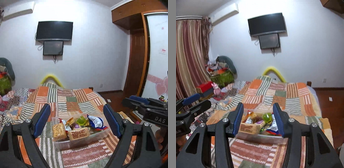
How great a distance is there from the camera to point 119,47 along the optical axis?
1.886 meters

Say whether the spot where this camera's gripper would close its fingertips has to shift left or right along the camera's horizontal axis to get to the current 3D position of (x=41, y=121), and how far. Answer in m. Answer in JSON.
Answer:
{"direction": "left", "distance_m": 0.036}

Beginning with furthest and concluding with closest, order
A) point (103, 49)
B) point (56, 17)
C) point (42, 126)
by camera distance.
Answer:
1. point (103, 49)
2. point (56, 17)
3. point (42, 126)

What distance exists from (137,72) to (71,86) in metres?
1.757

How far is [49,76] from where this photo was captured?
153.3 centimetres

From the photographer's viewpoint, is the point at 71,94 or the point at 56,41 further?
the point at 56,41

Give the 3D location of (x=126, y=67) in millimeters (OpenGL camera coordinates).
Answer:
(1319, 514, -2180)

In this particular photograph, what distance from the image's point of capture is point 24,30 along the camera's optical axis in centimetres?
100.0

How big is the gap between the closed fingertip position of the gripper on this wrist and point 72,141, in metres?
0.215

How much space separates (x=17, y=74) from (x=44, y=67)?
2.123 ft

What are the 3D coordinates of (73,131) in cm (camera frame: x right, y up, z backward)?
(-3.4, -16.9, -24.6)

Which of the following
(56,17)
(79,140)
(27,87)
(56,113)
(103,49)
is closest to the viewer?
(79,140)

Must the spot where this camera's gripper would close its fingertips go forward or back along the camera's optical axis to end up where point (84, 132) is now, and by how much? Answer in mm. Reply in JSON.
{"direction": "forward", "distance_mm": 121}

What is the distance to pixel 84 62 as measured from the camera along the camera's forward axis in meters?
1.715

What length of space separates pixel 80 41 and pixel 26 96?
56.91 inches

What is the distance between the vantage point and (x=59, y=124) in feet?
0.933

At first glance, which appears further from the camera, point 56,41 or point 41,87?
point 56,41

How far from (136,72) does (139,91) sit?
0.903m

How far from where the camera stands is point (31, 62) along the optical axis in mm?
1318

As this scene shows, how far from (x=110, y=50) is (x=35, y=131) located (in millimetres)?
2108

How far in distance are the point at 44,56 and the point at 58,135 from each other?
1.528 m

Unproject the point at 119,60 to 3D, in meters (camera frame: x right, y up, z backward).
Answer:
(1.013, 0.659, -2.026)

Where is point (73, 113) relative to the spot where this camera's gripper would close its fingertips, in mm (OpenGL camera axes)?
(-71, -196, -461)

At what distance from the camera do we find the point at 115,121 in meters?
0.077

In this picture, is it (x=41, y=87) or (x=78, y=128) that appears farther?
(x=41, y=87)

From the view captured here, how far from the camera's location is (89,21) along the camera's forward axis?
140.8 cm

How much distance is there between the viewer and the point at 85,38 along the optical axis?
5.002ft
